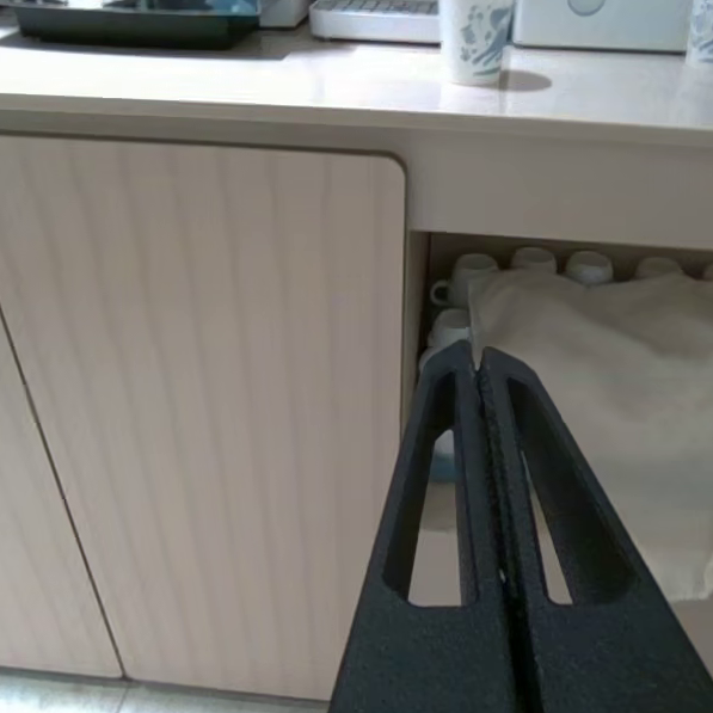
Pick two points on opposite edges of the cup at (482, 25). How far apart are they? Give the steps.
Physical span ≈ 6.1 cm
Edge pixels: (438, 25), (510, 25)
Span in pixels = 510 - 438 = 72 px
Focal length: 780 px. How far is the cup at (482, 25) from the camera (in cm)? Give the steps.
Depth = focal length × physical span / span in pixels = 780 × 6.1 / 72 = 66.1 cm
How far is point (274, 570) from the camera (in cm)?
96.9
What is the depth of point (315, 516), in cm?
90.2
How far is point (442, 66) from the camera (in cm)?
70.5
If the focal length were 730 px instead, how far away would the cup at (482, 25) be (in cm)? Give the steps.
Depth = focal length × physical span / span in pixels = 730 × 6.1 / 72 = 61.8 cm
